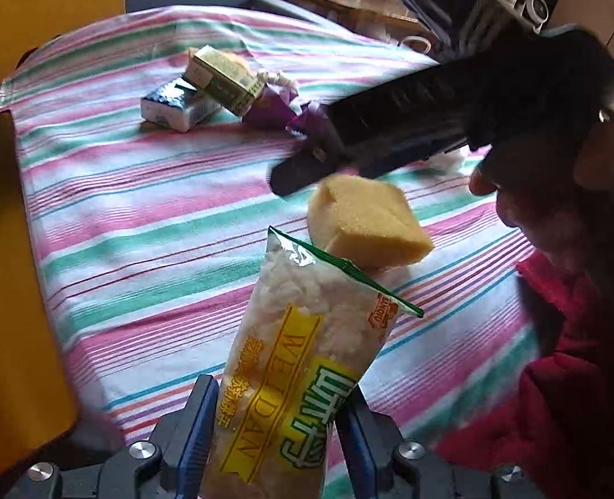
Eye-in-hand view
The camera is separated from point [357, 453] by 7.8 cm.
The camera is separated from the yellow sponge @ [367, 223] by 20.4 cm.
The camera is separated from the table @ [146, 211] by 21.7 cm.
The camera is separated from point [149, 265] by 18.9 cm.
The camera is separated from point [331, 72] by 44.9 cm.
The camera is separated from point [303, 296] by 10.2 cm.
